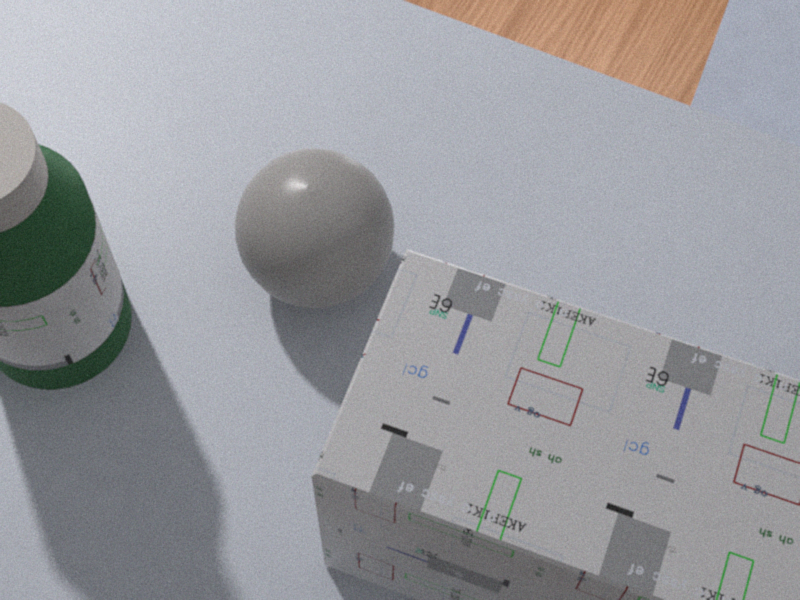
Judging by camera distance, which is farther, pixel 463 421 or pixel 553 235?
pixel 553 235

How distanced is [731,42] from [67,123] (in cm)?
35.4

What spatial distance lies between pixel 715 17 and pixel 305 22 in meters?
0.79

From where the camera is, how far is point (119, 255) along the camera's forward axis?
0.41 metres

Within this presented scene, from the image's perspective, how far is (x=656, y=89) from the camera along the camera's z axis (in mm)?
1130

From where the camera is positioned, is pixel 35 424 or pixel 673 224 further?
pixel 673 224

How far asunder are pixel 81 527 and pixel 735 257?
8.22 inches

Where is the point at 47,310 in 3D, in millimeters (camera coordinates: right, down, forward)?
(-91, 3, 347)

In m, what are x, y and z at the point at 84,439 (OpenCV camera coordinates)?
(-0.090, 0.040, 0.384)

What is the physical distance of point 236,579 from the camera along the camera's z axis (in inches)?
14.44

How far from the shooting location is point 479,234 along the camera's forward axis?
1.359 feet

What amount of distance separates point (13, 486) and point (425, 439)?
138mm

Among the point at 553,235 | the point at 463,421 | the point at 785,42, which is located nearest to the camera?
the point at 463,421

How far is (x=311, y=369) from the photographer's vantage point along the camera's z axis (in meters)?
0.39

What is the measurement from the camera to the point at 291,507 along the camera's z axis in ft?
1.23

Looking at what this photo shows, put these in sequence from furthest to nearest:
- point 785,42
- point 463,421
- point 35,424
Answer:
point 785,42
point 35,424
point 463,421

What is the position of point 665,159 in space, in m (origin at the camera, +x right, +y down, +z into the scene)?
(0.084, -0.044, 0.427)

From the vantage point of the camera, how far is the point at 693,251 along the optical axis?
1.353 ft

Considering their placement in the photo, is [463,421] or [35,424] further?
[35,424]

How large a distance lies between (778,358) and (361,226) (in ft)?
0.43

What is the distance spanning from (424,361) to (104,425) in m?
0.12

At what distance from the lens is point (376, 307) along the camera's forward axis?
0.40 m

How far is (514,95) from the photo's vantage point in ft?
1.43
